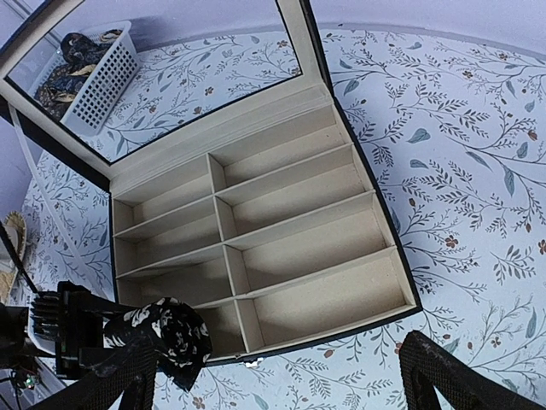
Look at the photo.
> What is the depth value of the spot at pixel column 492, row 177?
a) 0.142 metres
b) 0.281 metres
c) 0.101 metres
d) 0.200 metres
b) 0.281 metres
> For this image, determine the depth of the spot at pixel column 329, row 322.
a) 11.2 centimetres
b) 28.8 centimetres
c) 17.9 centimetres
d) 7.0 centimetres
b) 28.8 centimetres
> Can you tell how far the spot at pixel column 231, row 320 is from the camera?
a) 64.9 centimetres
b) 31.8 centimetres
b) 31.8 centimetres
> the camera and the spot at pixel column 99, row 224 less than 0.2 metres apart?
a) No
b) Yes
a) No
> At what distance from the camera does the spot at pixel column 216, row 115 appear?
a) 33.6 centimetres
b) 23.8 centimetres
a) 33.6 centimetres
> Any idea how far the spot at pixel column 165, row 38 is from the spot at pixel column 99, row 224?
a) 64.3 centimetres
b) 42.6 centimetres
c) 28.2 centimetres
b) 42.6 centimetres
